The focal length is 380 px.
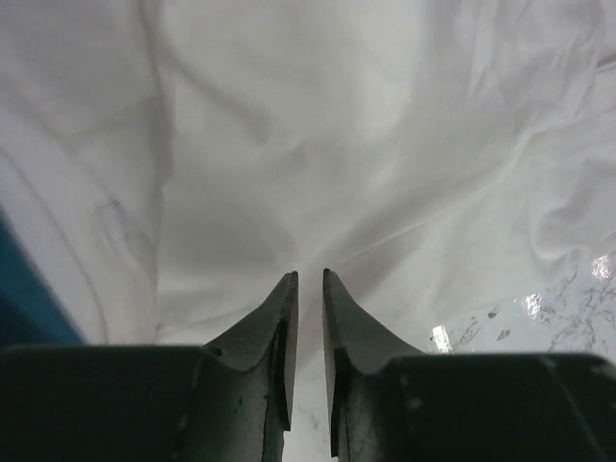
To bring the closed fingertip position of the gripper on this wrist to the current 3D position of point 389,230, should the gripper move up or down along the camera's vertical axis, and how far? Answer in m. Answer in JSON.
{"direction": "up", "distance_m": 0.019}

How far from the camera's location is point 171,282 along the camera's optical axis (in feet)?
0.600

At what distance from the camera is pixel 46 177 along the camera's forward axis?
5.87 inches

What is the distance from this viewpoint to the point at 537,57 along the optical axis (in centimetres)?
17.6

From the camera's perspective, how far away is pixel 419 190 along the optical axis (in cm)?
19.3

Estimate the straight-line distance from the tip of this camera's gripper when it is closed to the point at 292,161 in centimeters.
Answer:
5.5

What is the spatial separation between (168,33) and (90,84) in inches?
1.36

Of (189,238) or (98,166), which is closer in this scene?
(98,166)

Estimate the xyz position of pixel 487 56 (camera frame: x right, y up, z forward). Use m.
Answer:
(0.079, 0.080, 0.170)

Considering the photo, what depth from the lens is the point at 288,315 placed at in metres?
0.101

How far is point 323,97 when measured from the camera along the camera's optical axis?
161 millimetres

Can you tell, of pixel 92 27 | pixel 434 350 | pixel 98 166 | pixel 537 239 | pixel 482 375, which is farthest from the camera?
pixel 434 350

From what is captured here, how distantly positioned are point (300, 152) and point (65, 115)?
0.304 feet

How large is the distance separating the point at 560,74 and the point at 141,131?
19.6cm

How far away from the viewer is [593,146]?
0.207 m

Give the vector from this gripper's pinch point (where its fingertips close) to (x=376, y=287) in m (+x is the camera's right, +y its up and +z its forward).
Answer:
(0.038, -0.013, 0.066)

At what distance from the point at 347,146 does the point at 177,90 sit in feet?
0.248

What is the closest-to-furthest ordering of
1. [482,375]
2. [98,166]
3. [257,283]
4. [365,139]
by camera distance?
[482,375]
[98,166]
[365,139]
[257,283]

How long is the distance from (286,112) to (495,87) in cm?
10.1

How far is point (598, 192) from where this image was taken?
0.734 feet

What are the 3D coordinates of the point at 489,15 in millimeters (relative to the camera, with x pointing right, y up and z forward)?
(76, 94, 162)

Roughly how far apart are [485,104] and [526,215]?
2.99 inches

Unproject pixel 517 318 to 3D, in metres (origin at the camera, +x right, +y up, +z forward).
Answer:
(0.140, -0.059, 0.258)

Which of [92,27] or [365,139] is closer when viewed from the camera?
[92,27]

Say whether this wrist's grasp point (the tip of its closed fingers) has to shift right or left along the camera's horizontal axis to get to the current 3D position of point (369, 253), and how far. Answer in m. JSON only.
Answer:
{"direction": "right", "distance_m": 0.031}

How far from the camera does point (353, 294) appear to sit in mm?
213

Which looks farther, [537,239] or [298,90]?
[537,239]
